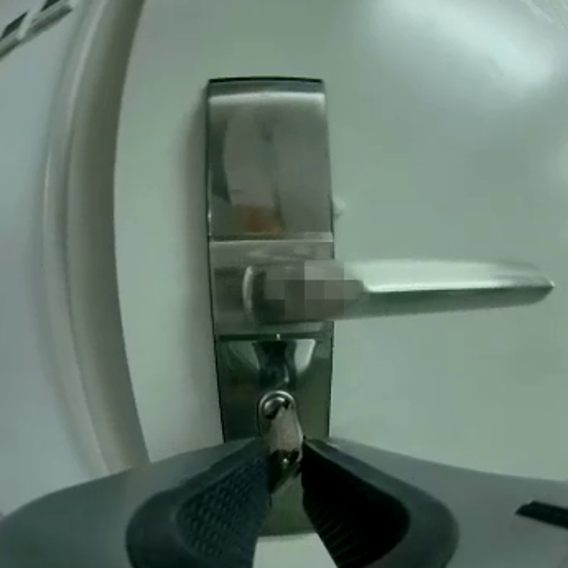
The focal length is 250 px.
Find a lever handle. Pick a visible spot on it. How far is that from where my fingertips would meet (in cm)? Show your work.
Where the fingertips would meet: at (297, 432), depth ≈ 11.0 cm
Lever handle: at (315, 290), depth ≈ 7.7 cm
Forward = object depth − fingertip depth = 7.7 − 11.0 = -3.3 cm
Right of the fingertips ≈ 0.3 cm
Down from the fingertips ≈ -6.2 cm
Total distance = √(forward² + right² + down²) = √((-3.3)² + 0.3² + (-6.2)²) = 7.0 cm
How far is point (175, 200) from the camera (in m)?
0.125
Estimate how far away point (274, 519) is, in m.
0.152
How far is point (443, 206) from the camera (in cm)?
13.5
